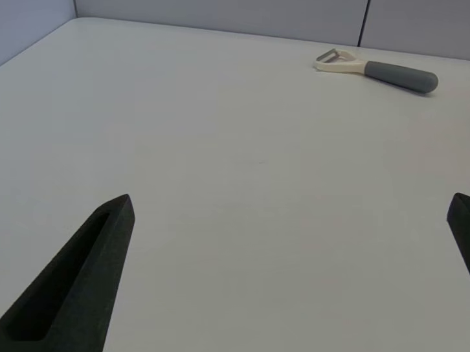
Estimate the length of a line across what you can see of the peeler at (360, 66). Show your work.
Real span ≈ 14.9 cm
Edge pixels: (318, 57), (437, 84)
Span in pixels = √((437 − 318)² + (84 − 57)²) = 122 px
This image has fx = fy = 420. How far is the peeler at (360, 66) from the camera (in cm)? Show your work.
Distance = focal length × real span ÷ span in pixels = 420 × 14.9 ÷ 122 = 51.3 cm
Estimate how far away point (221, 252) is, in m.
0.257
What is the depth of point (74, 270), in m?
0.091
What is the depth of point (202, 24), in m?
0.598
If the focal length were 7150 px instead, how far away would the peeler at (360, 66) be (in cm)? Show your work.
Distance = focal length × real span ÷ span in pixels = 7150 × 14.9 ÷ 122 = 873.2 cm
